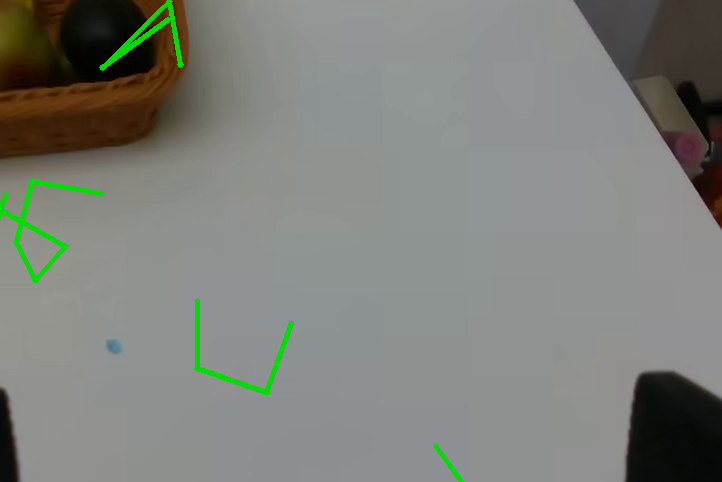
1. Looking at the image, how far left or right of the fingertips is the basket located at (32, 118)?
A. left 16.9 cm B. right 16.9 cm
A
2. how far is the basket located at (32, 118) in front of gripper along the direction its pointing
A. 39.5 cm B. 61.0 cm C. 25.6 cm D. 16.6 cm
A
